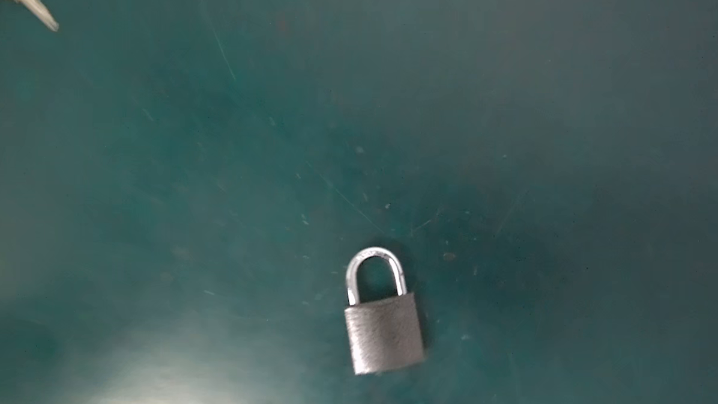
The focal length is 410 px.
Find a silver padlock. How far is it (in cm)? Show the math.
Position in the image: (385, 335)
Opposite edges: (344, 314), (415, 303)
Size in pixels = √((415 - 344)² + (314 - 303)²) = 72 px
Actual size ≈ 3.2 cm
Distance = focal length · actual size / size in pixels = 410 · 3.2 / 72 = 18.2 cm
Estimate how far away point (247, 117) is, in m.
0.197
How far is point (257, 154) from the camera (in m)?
0.196
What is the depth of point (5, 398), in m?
0.191
